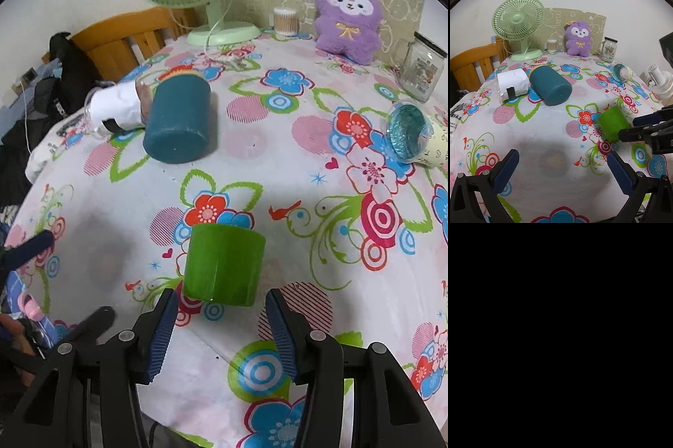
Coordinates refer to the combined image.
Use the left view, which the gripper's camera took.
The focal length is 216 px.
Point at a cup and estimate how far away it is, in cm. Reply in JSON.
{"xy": [224, 264], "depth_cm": 12.1}
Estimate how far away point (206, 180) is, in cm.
20.0
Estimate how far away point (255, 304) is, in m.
0.159
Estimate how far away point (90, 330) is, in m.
0.101
